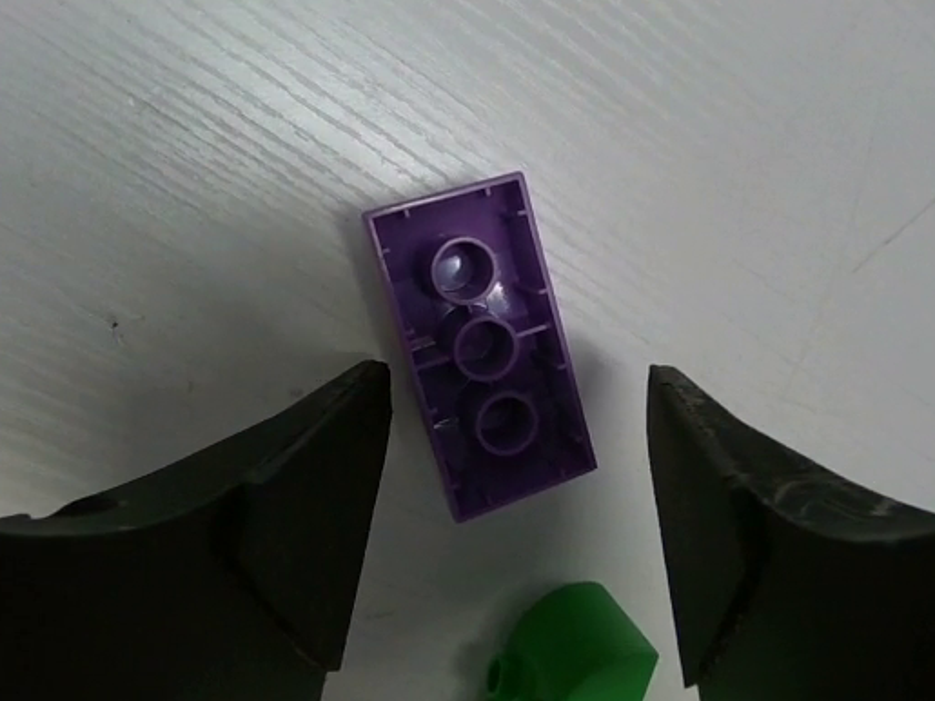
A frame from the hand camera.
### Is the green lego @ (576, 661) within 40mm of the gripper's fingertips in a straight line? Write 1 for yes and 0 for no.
0

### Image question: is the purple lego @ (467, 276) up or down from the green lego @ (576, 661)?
up

